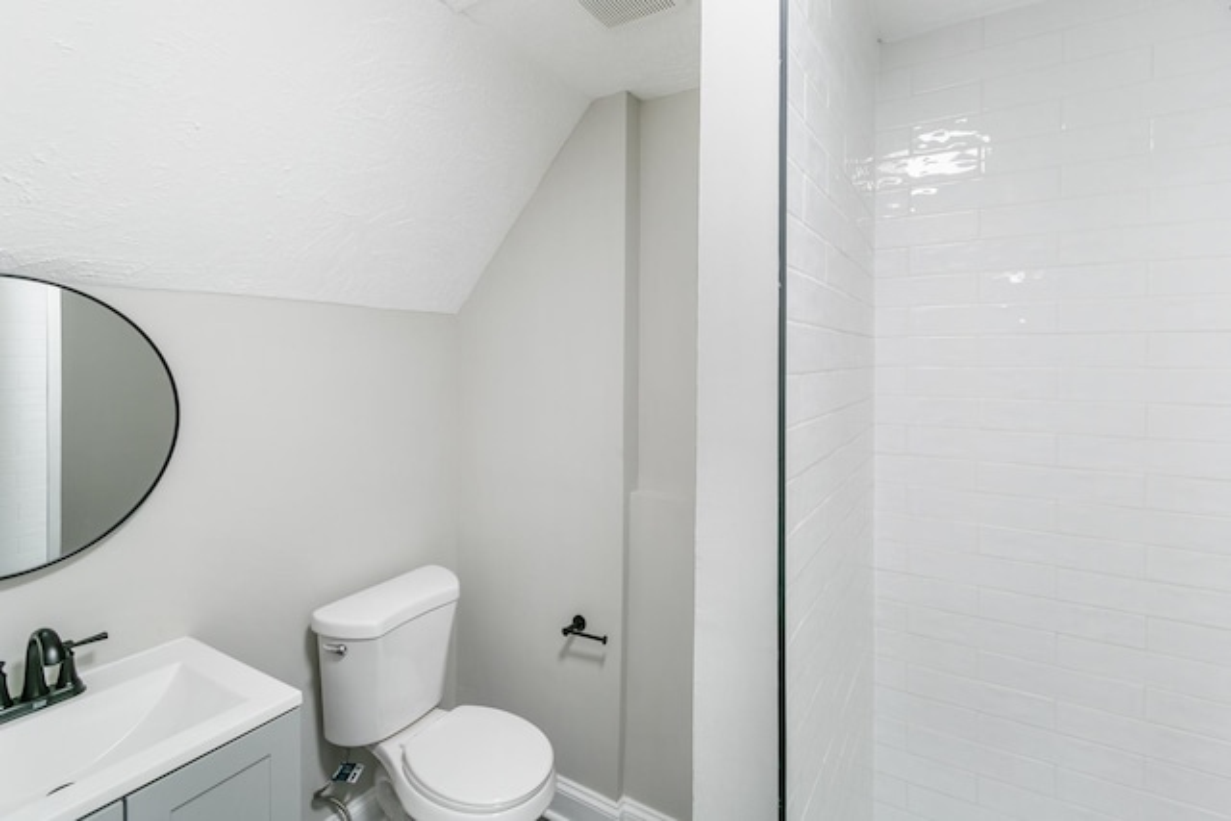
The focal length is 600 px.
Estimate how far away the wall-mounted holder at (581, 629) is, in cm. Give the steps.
Edge pixels: (561, 629), (608, 640)
True size ≈ 15.3 cm
Apparent size = √((608 − 561)² + (640 − 629)²) = 48 px
Depth = focal length × true size / apparent size = 600 × 15.3 / 48 = 191.2 cm
